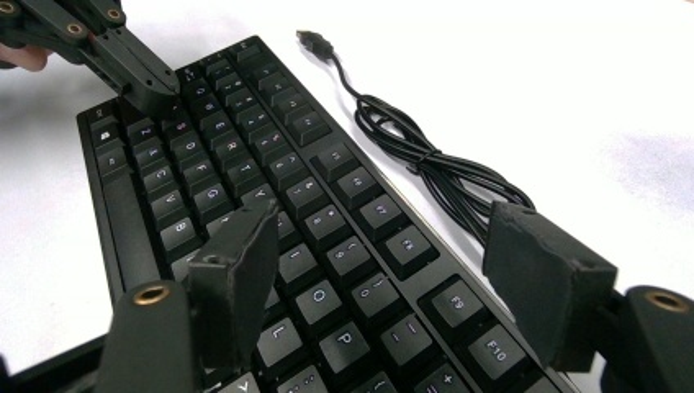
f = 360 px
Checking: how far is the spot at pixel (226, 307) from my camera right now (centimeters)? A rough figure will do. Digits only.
7
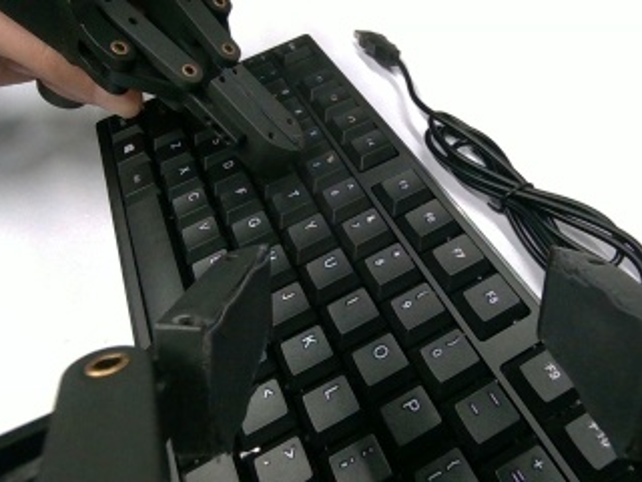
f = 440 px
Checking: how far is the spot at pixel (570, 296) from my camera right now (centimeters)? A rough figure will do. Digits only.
8
